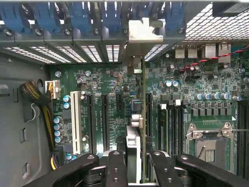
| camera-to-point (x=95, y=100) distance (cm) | 22 |
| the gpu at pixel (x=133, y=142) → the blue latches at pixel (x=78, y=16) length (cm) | 10 |
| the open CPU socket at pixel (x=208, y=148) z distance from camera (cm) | 23 |
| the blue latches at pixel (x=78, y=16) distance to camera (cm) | 9 |
